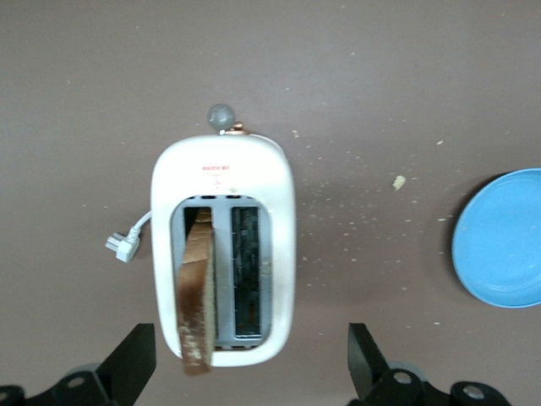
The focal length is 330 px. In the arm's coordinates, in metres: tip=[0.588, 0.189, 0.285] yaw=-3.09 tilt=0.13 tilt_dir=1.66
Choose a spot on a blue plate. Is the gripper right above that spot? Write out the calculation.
Blue plate: pixel (496, 238)
Spot straight below the gripper: (261, 243)
Offset right in the image ≈ 0.329 m
Offset up in the image ≈ -0.053 m
Image right, in the arm's axes = (cos(yaw), sin(yaw)) = (cos(-3.09), sin(-3.09)) = (-0.999, -0.052)
Image up, in the arm's axes = (-sin(yaw), cos(yaw)) = (0.052, -0.999)
Move = offset right × image right + offset up × image up = 0.329 × (-0.999, -0.052) + (-0.053) × (0.052, -0.999) = (-0.331, 0.036) m
Target = tip + move = (0.588, 0.189) + (-0.331, 0.036) = (0.257, 0.225) m
Distance to move = √((-0.331)² + 0.036²) = 0.333 m
Lined up (within 0.02 m)? 0.333 ≥ 0.02, so no
